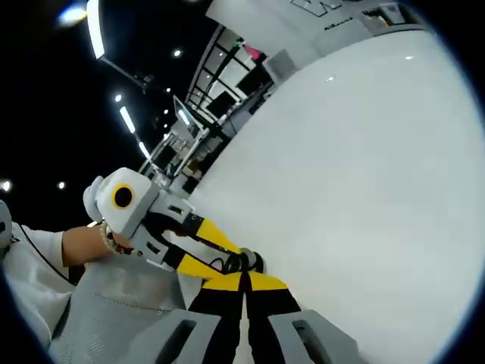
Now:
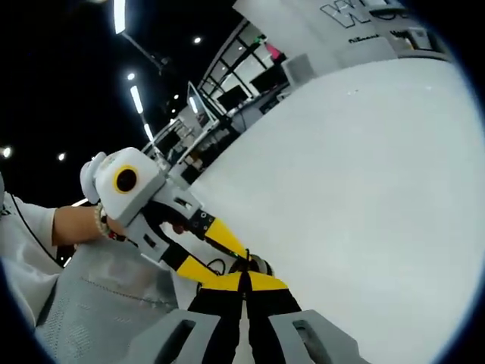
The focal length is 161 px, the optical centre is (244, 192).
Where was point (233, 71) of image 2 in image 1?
[217, 78]
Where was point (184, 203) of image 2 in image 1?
[178, 210]
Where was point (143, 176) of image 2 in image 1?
[137, 191]
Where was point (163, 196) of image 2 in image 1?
[158, 206]
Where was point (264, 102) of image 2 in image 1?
[253, 104]
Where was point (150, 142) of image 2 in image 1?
[147, 160]
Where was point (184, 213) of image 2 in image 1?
[178, 219]
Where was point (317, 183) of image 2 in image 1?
[305, 172]
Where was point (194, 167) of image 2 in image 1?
[194, 178]
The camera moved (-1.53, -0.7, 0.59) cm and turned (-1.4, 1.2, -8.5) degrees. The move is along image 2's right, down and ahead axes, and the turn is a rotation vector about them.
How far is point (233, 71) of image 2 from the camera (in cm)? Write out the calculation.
Match in image 1: (217, 78)
Lens distortion: too large to triangulate
Depth ~ 294.3 cm
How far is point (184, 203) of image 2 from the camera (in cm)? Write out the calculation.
Match in image 1: (178, 210)
Lens distortion: too large to triangulate
Depth ~ 16.3 cm
